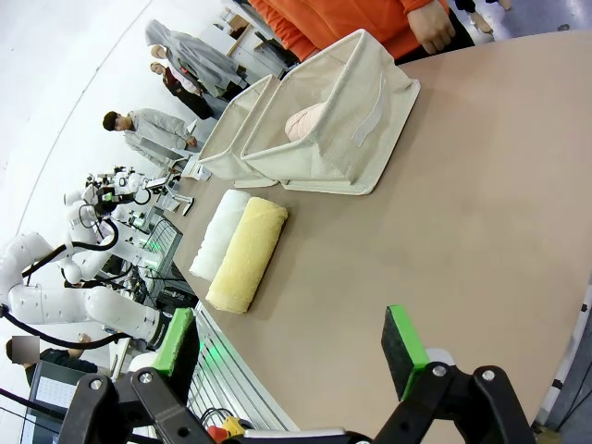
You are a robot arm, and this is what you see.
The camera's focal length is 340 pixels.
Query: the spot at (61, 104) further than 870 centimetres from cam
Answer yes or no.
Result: no
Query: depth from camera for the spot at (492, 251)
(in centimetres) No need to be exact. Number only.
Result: 29
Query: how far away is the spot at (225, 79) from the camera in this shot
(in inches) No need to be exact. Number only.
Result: 97
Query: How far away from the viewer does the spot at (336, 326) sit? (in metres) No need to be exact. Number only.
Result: 0.41
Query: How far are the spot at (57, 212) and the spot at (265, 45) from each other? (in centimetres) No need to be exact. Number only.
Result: 383
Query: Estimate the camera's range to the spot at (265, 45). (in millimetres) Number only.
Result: 3610
